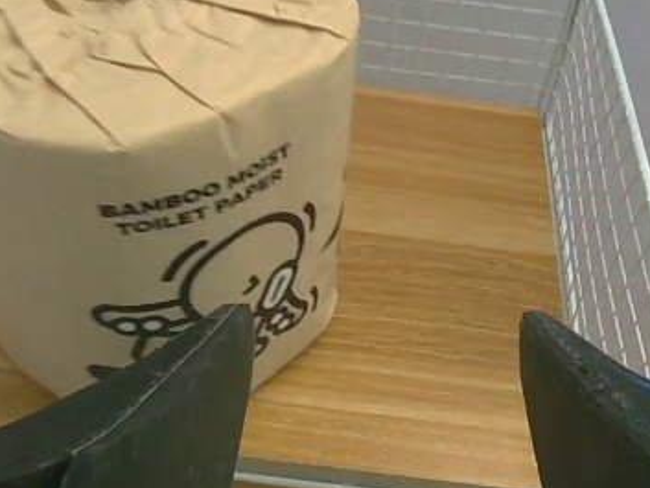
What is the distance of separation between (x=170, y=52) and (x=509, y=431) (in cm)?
14.6

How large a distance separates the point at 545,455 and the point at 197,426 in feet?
0.189

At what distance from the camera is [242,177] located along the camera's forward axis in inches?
5.93

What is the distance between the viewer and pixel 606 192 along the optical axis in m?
0.226

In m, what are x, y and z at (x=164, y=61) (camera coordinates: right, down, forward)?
(-0.032, -0.036, 0.147)

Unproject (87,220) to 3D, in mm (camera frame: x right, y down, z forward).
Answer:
(-46, -5, 146)

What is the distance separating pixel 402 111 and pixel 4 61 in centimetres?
20.5

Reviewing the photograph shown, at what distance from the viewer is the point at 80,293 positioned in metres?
0.166

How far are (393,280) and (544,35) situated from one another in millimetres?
136

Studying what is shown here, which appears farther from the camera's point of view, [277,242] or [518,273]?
[518,273]

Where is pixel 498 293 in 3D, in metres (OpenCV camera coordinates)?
(0.062, 0.018, 0.253)

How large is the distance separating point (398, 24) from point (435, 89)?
0.036 metres

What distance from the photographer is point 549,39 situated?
0.307 m

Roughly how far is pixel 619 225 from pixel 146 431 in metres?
0.168

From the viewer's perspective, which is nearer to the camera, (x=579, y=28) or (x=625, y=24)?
(x=579, y=28)

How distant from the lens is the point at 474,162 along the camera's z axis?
30.1 centimetres

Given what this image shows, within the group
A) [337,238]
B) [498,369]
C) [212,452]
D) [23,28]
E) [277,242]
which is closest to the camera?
[212,452]

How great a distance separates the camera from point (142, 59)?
0.146 m

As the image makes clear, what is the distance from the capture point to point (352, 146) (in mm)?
306

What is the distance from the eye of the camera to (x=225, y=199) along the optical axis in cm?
15.2

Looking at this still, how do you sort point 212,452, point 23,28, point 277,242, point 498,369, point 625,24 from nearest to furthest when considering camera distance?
point 212,452 → point 23,28 → point 277,242 → point 498,369 → point 625,24

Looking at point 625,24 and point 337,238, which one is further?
point 625,24

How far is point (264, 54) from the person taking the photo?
149 mm
